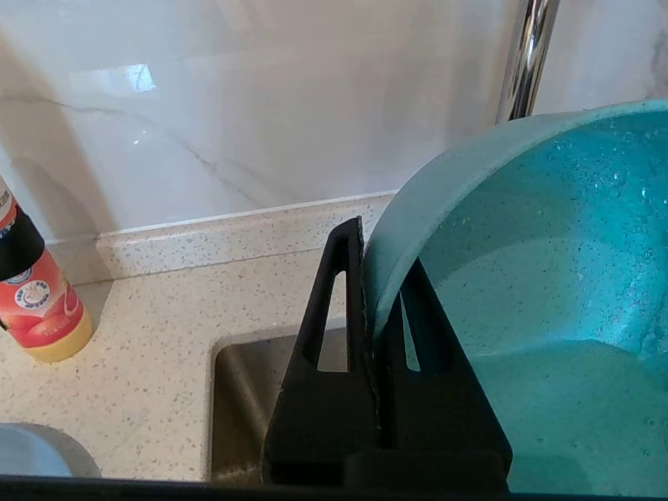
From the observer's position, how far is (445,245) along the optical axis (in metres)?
0.139

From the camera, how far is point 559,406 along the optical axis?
0.475 feet

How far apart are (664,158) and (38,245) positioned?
366 millimetres

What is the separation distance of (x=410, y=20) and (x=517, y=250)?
25.7 cm

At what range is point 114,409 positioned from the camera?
33.0 centimetres

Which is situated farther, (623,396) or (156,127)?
(156,127)

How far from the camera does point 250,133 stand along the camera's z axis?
0.375 m

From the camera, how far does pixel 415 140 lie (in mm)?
400

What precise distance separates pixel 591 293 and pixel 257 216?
0.322m

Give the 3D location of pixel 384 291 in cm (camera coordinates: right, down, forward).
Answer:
(1.0, 0.8, 8.8)

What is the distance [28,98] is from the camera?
0.333 metres

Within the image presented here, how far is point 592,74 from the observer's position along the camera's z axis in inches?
15.21

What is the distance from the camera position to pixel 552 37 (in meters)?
0.361

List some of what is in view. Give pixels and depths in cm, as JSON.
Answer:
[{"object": "wet bowl", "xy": [570, 312], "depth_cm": 15.1}]

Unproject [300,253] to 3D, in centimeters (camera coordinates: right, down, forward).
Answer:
(-3.4, 0.3, 45.0)

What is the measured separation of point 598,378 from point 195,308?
0.331m

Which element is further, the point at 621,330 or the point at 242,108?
the point at 242,108

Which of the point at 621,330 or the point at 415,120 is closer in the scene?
the point at 621,330
